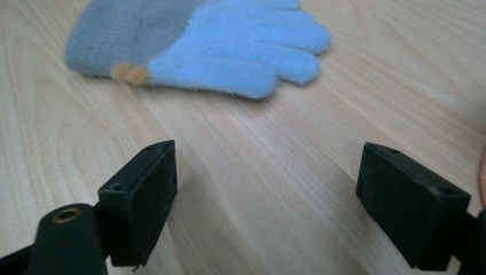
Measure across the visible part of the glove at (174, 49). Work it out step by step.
Real size ~ 13.3 cm
Opposite edges: (67, 49), (324, 49)
Size in pixels = 324 - 67 = 257 px
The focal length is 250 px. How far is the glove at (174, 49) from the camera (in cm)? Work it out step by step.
Depth = focal length * real size / size in pixels = 250 * 13.3 / 257 = 12.9 cm
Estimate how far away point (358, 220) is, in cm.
9.7
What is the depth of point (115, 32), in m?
0.129
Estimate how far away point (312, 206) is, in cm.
10.0
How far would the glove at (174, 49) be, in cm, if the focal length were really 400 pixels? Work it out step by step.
Depth = focal length * real size / size in pixels = 400 * 13.3 / 257 = 20.7 cm
